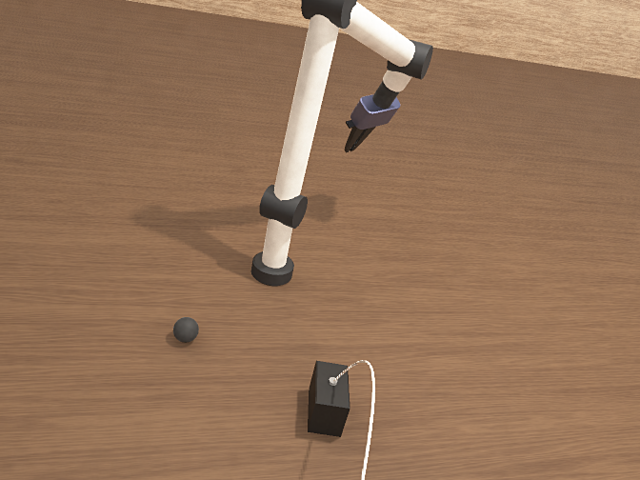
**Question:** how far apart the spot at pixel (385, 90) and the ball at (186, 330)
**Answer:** Approx. 64.1 cm

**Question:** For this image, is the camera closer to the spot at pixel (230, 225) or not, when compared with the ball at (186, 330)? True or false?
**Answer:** False

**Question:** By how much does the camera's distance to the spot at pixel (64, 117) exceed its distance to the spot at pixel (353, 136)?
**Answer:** Approx. 35.7 cm

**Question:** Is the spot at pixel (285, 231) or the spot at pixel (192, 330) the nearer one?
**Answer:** The spot at pixel (192, 330)

